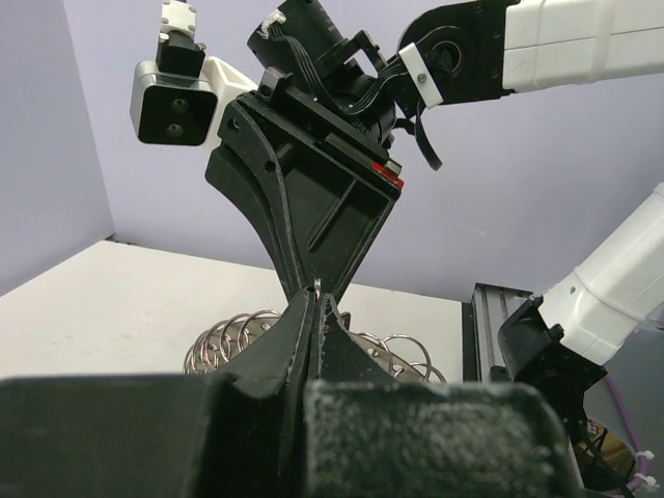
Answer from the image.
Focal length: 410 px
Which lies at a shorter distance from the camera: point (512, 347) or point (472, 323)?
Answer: point (512, 347)
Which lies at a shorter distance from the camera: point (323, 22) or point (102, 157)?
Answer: point (323, 22)
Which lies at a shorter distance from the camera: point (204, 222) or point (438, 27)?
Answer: point (438, 27)
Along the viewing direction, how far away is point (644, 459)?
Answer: 16.3 in
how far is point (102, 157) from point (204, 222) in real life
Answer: 9.4 in
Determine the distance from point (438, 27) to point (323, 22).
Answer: 2.9 in
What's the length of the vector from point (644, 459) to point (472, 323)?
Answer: 10.0 in
